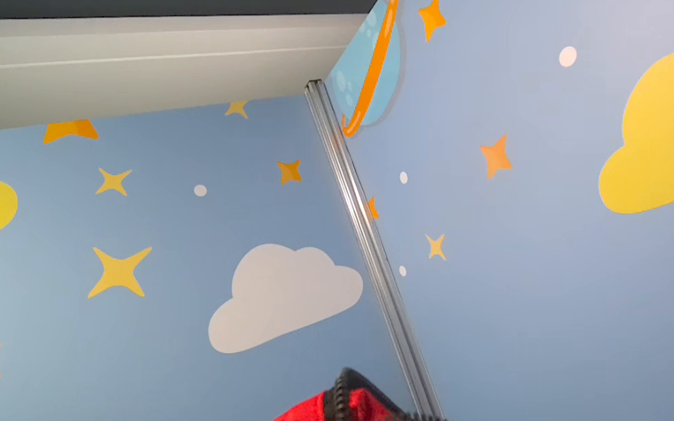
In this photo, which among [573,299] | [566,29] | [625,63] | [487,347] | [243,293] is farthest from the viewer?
[243,293]

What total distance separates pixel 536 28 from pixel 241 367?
65.3 centimetres

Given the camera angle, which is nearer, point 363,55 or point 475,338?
point 475,338

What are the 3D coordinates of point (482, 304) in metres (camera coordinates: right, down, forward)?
(0.241, 0.145, 0.739)

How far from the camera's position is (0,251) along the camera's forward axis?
713mm

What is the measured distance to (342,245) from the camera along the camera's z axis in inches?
37.63

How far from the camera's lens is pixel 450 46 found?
2.271ft

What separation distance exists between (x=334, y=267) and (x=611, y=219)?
1.733ft

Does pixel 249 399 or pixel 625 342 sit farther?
pixel 249 399

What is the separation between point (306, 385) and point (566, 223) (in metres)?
0.52

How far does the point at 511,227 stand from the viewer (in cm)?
65.6

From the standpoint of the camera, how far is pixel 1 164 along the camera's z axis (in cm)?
75.1

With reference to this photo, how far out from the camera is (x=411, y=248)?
874 millimetres

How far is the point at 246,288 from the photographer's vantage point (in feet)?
2.77

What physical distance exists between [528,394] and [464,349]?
13.7 centimetres

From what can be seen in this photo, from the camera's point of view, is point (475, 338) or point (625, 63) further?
point (475, 338)

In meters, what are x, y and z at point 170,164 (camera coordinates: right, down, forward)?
(-0.292, -0.072, 0.860)

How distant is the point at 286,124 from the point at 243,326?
0.39m

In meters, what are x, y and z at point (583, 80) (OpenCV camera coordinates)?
(0.284, -0.137, 0.530)

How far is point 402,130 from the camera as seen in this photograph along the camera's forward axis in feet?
2.70

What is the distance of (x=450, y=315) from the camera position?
813mm

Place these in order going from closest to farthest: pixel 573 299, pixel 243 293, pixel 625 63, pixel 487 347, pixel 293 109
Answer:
pixel 625 63 → pixel 573 299 → pixel 487 347 → pixel 243 293 → pixel 293 109

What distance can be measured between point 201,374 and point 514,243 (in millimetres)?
536
